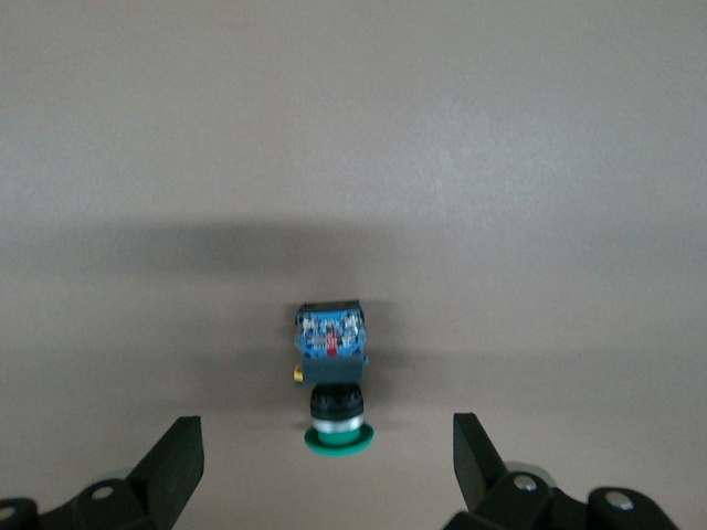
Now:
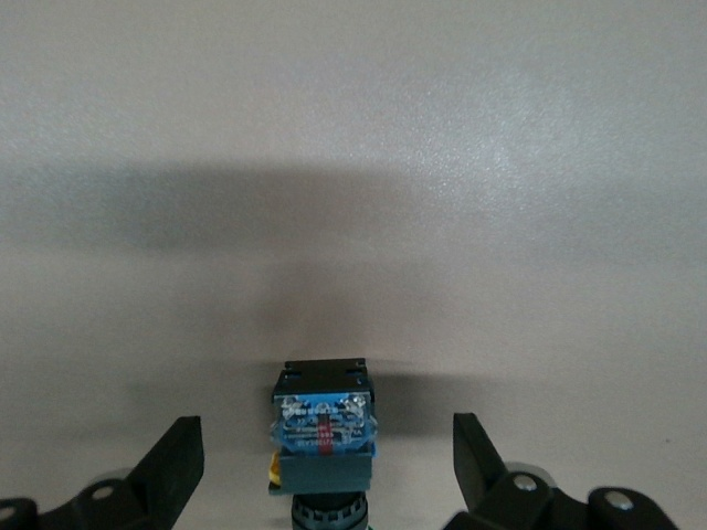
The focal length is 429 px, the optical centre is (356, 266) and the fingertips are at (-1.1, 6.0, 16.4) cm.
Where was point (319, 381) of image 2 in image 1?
[327, 307]
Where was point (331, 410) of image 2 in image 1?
[335, 324]
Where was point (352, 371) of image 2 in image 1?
[350, 304]
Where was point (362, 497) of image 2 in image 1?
[359, 391]
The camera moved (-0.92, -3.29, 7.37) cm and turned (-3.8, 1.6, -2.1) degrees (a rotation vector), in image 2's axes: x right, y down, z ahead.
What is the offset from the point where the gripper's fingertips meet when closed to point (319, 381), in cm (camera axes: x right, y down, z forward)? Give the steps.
In image 1: (327, 307)
Lens distortion: small
Corrected for the turn = (327, 307) rotated by (3.8, -1.6, 2.1) degrees = (314, 277)
Shift in y = 277 - 381 = -104 px
Pixels from centre = 277 - 266 = 11 px
Depth = (focal length * move down - pixels from centre * move ahead) / shift = (429 * (-3.29) - 11 * 7.37) / (-104) = (-1411.41 - 81.07) / (-104) = -1492.48 / (-104) = 14.4 cm
Right of the camera = (x - centre x) * depth / focal length = (319 - 356) * 14.4 / 429 = -1.2 cm
Down from the camera = (y - centre y) * depth / focal length = (381 - 266) * 14.4 / 429 = 3.9 cm
From the fingertips = (right, down, depth) - fingertips = (-1.2, 3.9, 14.4) - (-1.1, 6.0, 16.4) = (-0.1, -2.1, -2.0) cm
Between the fingers? no
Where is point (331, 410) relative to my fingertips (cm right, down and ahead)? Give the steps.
In image 1: (335, 324)
Lens distortion: small
Corrected for the turn = (335, 324) rotated by (3.8, -1.6, 2.1) degrees = (322, 294)
Shift in y = 294 - 410 = -116 px
Pixels from centre = 294 - 266 = 28 px
Depth = (focal length * move down - pixels from centre * move ahead) / shift = (429 * (-3.29) - 28 * 7.37) / (-116) = (-1411.41 - 206.36) / (-116) = -1617.77 / (-116) = 13.9 cm
Right of the camera = (x - centre x) * depth / focal length = (331 - 356) * 13.9 / 429 = -0.8 cm
Down from the camera = (y - centre y) * depth / focal length = (410 - 266) * 13.9 / 429 = 4.7 cm
From the fingertips = (right, down, depth) - fingertips = (-0.8, 4.7, 13.9) - (-1.1, 6.0, 16.4) = (0.3, -1.3, -2.5) cm
Between the fingers? maybe
